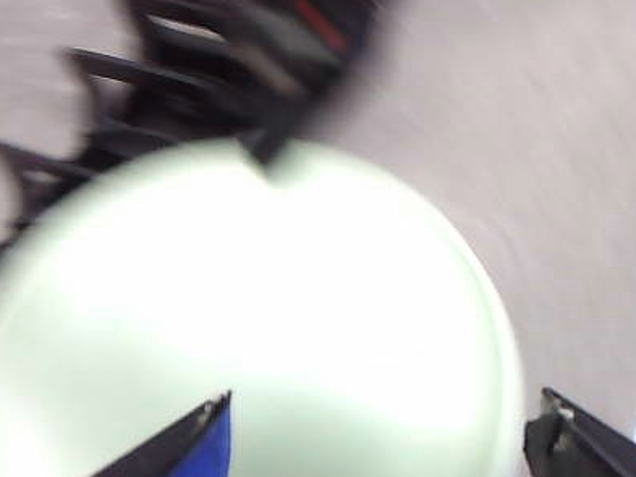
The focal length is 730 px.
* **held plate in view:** YES
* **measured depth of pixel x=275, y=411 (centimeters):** 28.5
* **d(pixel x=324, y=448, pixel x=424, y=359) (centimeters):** 5.1
